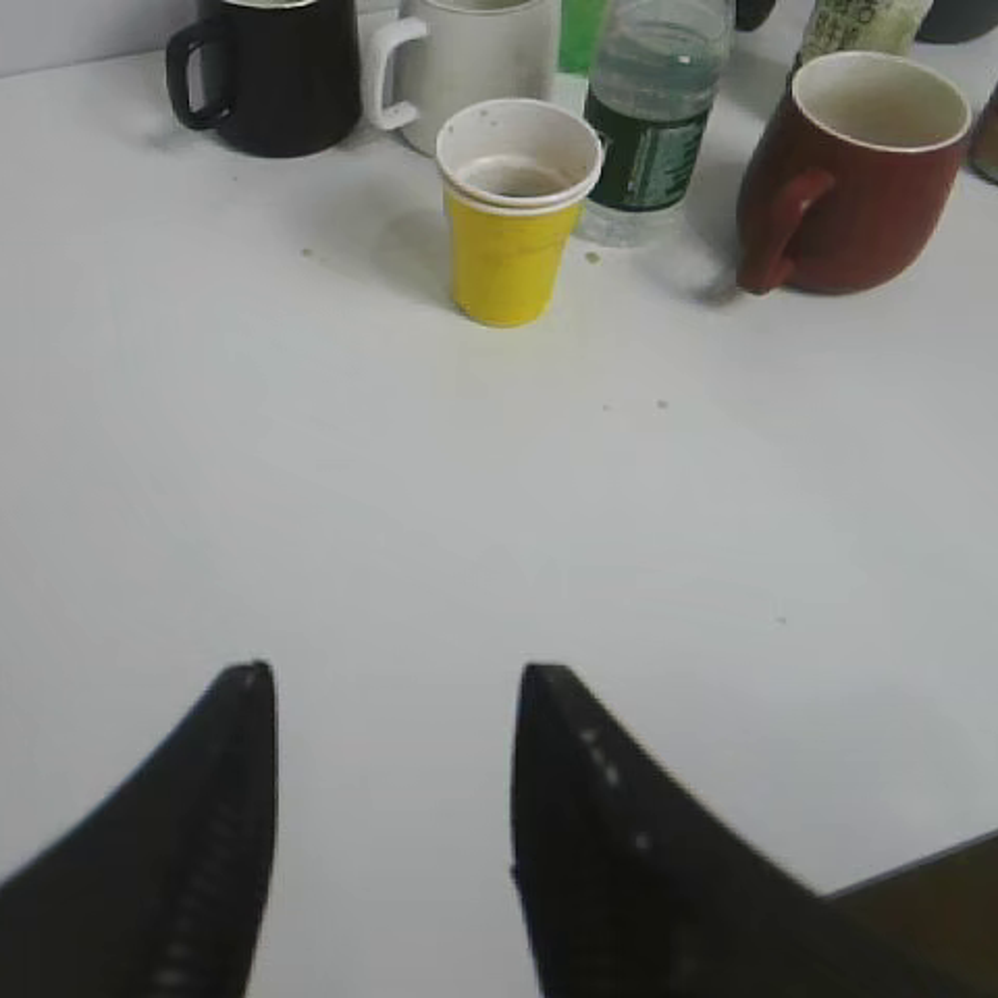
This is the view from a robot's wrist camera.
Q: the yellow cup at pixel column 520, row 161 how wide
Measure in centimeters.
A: 5.6 centimeters, roughly.
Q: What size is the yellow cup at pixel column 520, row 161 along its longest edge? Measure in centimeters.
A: I'd say 9.9 centimeters.
